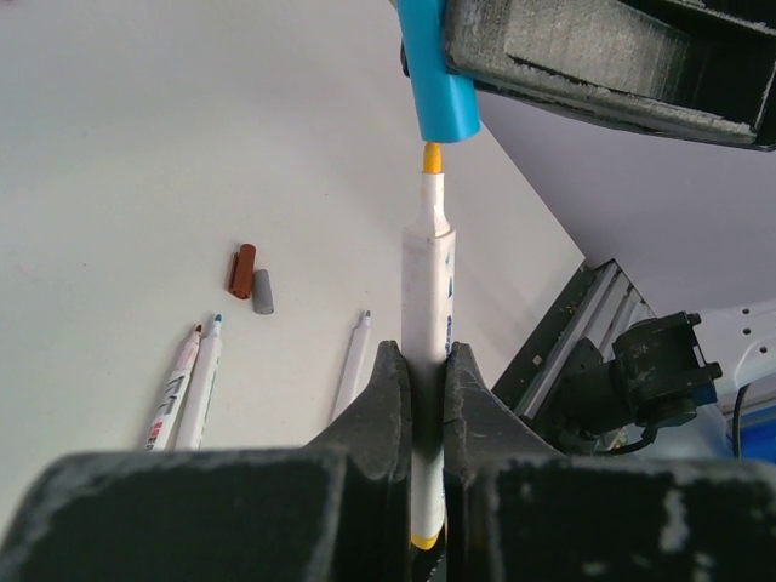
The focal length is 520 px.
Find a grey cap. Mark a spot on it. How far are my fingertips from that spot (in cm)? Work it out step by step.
Where the fingertips would meet: pixel (432, 355), depth ~ 14.9 cm
Grey cap: pixel (262, 281), depth ~ 36.4 cm
Ahead = object depth - fingertip depth = 36.4 - 14.9 = 21.5 cm
Right of the fingertips ~ -12.2 cm
Down from the fingertips ~ -2.6 cm
Straight-line distance = sqrt(ahead**2 + right**2 + down**2) = sqrt(21.5**2 + (-12.2)**2 + (-2.6)**2) = 24.9 cm
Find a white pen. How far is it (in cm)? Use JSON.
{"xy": [161, 424], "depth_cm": 28.1}
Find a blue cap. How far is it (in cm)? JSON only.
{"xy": [444, 91], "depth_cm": 10.0}
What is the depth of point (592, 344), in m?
0.609
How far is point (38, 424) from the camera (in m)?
0.253
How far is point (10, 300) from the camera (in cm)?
26.9
